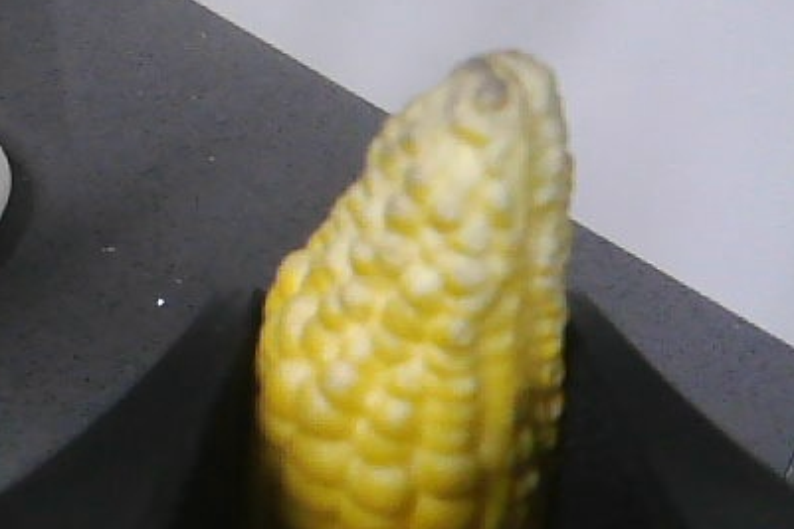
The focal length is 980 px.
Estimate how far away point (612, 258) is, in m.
0.76
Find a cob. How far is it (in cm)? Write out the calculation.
Pixel: (412, 345)
Edges: (264, 326), (561, 357)
Size in pixels = √((561 - 264)² + (357 - 326)²) = 299 px
True size ≈ 3.1 cm
Distance from the camera = focal length × true size / size in pixels = 980 × 3.1 / 299 = 10.2 cm
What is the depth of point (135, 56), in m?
0.87
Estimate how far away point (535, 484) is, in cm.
10.1
